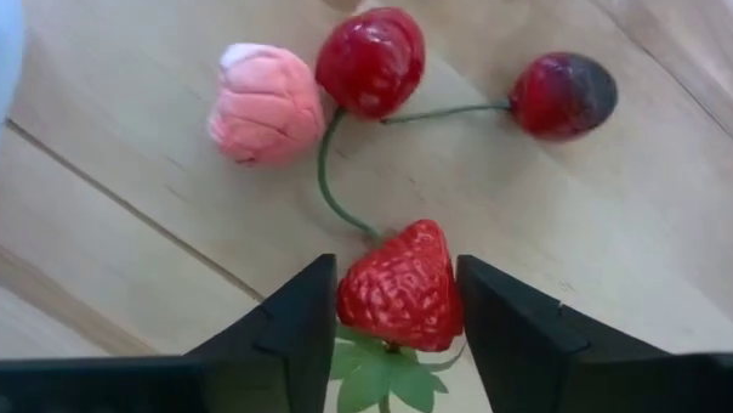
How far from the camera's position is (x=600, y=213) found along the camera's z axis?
4.46 inches

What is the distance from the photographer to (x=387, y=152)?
0.109 m

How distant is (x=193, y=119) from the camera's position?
106mm

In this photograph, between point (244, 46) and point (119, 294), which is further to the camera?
point (119, 294)

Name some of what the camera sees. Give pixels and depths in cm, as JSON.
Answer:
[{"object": "red strawberry", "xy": [399, 286], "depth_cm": 9.6}]

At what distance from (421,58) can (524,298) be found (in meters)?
0.056

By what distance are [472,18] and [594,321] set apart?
0.076 m

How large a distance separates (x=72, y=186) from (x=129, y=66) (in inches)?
1.49

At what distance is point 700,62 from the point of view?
0.338ft

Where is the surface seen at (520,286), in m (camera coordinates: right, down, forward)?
(0.033, 0.017, 0.085)

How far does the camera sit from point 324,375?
85mm

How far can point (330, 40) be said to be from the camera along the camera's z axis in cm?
8.9

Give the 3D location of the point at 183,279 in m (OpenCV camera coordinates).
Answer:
(-0.054, 0.022, 0.117)

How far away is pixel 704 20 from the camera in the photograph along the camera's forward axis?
0.330 ft

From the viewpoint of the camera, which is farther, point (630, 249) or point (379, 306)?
point (630, 249)

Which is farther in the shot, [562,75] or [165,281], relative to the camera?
[165,281]

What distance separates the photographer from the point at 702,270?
11.8 centimetres

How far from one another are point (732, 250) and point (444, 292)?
3.63 inches
